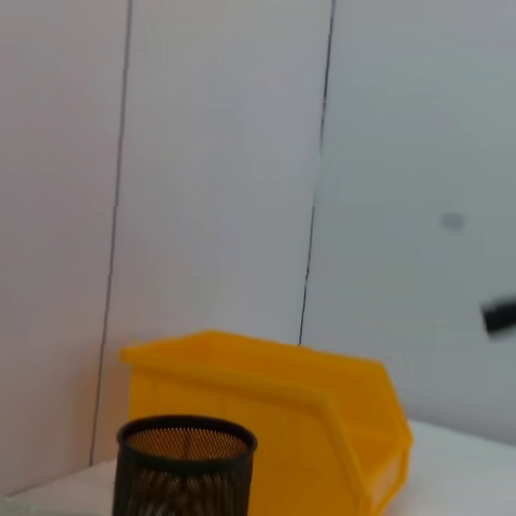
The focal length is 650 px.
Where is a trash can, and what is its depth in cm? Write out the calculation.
Position in the image: (182, 464)
Edges: (117, 466), (252, 466)
Size in the image = 252 - 117 = 135 px
Actual size ≈ 7.5 cm
Distance = focal length * actual size / size in the image = 650 * 7.5 / 135 = 36.1 cm
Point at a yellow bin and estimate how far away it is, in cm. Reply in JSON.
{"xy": [324, 413], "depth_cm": 46.5}
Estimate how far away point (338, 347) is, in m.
0.934
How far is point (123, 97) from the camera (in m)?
0.575
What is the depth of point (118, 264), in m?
0.594
